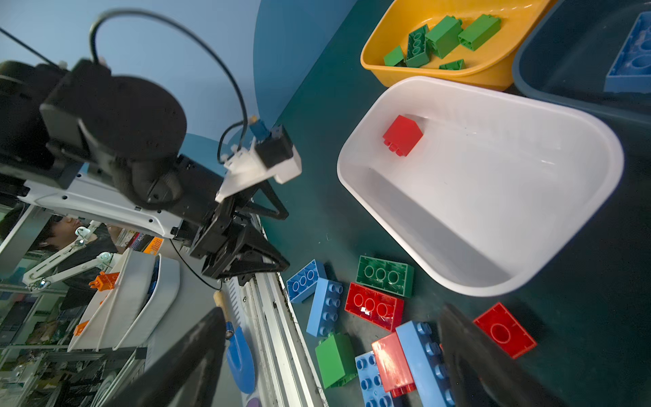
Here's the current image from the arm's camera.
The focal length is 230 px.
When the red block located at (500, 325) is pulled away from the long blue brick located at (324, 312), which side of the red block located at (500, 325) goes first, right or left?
right
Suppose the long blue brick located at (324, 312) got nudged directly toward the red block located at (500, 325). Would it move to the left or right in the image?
right
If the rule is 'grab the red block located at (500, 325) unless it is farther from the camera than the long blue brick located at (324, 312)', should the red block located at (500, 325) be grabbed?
yes
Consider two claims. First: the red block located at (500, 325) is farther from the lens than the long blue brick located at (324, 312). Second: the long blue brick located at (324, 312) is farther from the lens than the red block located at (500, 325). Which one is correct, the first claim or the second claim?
the second claim
